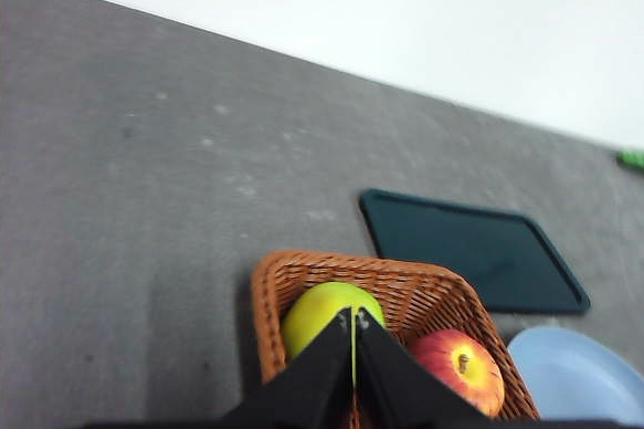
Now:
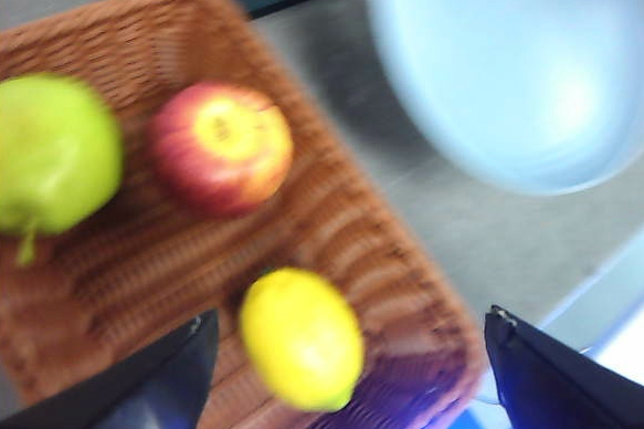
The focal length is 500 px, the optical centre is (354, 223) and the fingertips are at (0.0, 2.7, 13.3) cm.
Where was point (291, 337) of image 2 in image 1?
out of view
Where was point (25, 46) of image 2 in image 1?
[348, 268]
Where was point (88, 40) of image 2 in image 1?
[379, 279]
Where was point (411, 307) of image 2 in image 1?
out of view
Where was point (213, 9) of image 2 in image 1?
[466, 291]
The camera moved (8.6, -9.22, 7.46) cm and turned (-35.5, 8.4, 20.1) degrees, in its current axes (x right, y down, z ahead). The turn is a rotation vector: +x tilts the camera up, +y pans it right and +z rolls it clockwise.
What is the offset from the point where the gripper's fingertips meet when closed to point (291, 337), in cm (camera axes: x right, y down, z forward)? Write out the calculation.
Same point in image 1: out of view, so can't triangulate
Depth by eye ~ 25.0 cm
Right of the camera = (x - centre x) * depth / focal length = (291 - 354) * 25.0 / 500 = -3.1 cm
Down from the camera = (y - centre y) * depth / focal length = (337 - 223) * 25.0 / 500 = 5.7 cm
From the fingertips = (right, down, depth) - fingertips = (-3.1, 5.7, 25.0) - (0.0, 2.7, 13.3) = (-3.1, 3.0, 11.7) cm
Is that point where the fingertips would close? no
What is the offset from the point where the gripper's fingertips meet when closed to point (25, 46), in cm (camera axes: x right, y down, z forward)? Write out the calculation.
Same point in image 1: (348, 268)
Lens distortion: small
Without the rotation = (348, 268) rotated by (35.5, -8.4, -20.1) degrees = (223, -50)
Disparity in x = 223 - 25 = 198 px
Pixels from centre = 223 - 354 = -131 px
Depth = (focal length * move right - pixels from centre * move ahead) / disparity = (500 * 8.6 - (-131) * 7.46) / 198 = (4300 - (-977.26)) / 198 = 5277.26 / 198 = 26.7 cm
Right of the camera ~ -17.4 cm
Down from the camera ~ -9.4 cm
From the fingertips = (right, down, depth) - fingertips = (-17.4, -9.4, 26.7) - (0.0, 2.7, 13.3) = (-17.4, -12.1, 13.4) cm
Is that point where the fingertips would close? no
